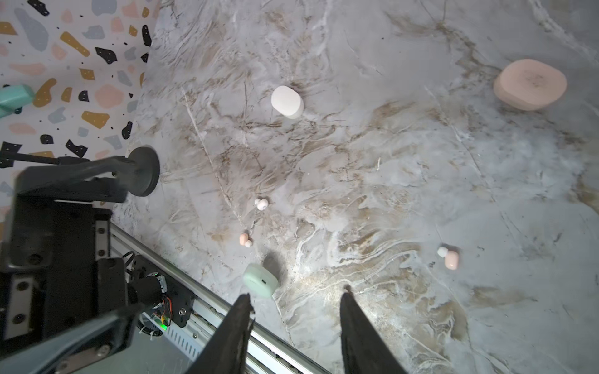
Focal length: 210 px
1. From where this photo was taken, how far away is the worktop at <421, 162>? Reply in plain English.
29.2 cm, roughly.
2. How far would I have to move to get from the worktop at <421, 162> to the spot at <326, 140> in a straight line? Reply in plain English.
approx 14.2 cm
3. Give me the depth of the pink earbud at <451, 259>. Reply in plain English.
Maybe 26.0 cm.
